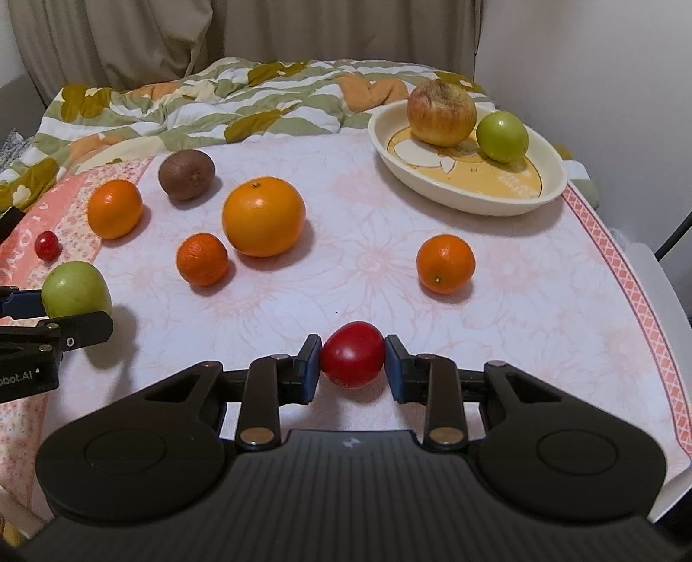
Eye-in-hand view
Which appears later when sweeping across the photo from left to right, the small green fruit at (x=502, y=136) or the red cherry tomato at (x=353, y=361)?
the small green fruit

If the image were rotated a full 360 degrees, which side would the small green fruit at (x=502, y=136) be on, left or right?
right

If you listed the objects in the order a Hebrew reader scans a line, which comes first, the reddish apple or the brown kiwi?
the reddish apple

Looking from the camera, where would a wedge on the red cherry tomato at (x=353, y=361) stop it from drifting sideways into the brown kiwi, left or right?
left

